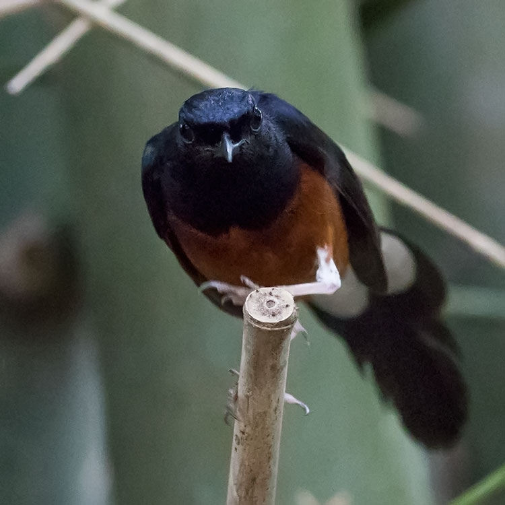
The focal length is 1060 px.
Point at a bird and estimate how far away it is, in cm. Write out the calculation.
Location: (303, 244)
Edges: (179, 120), (464, 402)
Apparent size = sqrt((464 - 179)**2 + (402 - 120)**2) = 401 px
Physical size ~ 11.5 cm
Depth = focal length * physical size / apparent size = 1060 * 11.5 / 401 = 30.4 cm
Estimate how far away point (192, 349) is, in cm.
40.8
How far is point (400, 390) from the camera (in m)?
0.365
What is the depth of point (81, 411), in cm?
45.0
